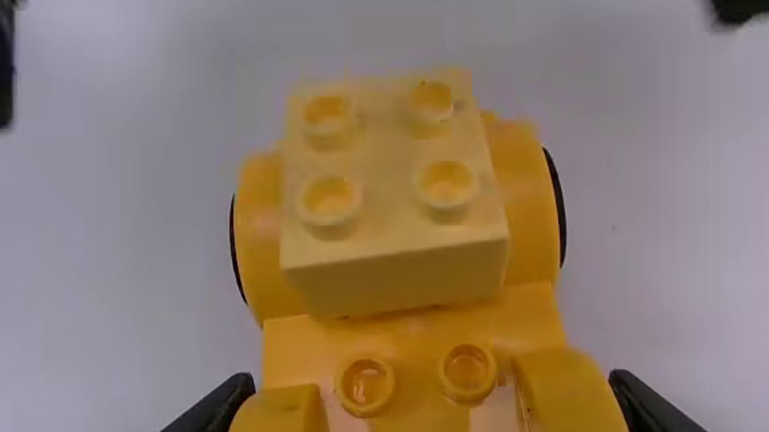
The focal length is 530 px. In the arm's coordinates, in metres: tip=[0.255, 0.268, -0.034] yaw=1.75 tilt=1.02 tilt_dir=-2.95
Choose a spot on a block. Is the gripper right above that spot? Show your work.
Block: at (395, 224)
Going straight down, the gripper lands at: (434, 403)
Gap right in the picture ≈ -0.005 m
Gap up in the picture ≈ 0.018 m
Picture right, in the arm's axes = (cos(yaw), sin(yaw)) = (cos(1.75), sin(1.75)) = (-0.178, 0.984)
Picture up, in the arm's axes = (-sin(yaw), cos(yaw)) = (-0.984, -0.178)
Move = gap right × picture right + gap up × picture up = -0.005 × (-0.178, 0.984) + 0.018 × (-0.984, -0.178) = (-0.017, -0.008) m
New position = tip + move = (0.255, 0.268) + (-0.017, -0.008) = (0.238, 0.260) m
Length of the move = √((-0.017)² + (-0.008)²) = 0.019 m
Lined up (within 0.02 m)? 0.019 < 0.02, so yes
